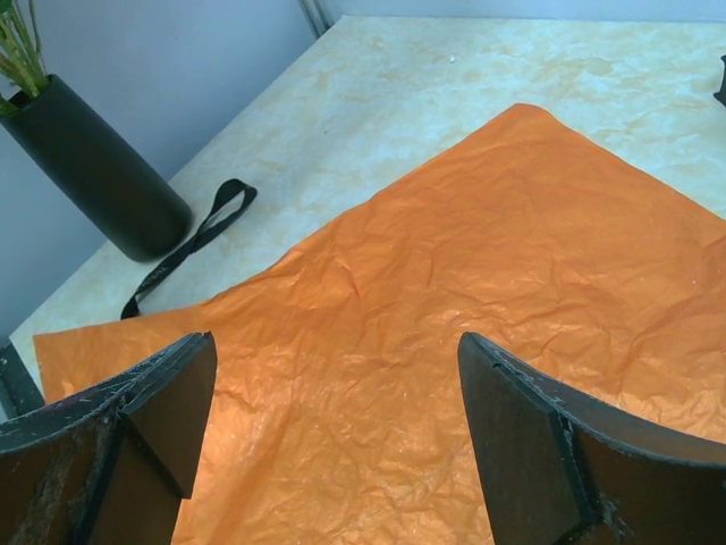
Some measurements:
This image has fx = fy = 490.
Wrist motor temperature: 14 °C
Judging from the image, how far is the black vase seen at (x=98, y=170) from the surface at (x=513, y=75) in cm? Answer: 46.8cm
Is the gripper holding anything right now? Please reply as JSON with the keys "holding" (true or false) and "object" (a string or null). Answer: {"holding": false, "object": null}
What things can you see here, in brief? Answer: Orange sheet, black vase with green stems, black strap, marbled surface, gripper fingers
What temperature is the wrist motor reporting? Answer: The wrist motor is reporting 14 °C.
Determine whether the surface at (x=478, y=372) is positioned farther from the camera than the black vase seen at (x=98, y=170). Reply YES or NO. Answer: NO
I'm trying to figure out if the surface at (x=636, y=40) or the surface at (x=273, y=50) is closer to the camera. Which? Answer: The surface at (x=636, y=40)
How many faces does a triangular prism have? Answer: Five faces
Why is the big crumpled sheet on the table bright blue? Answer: The crumpled sheet is actually orange, not blue.
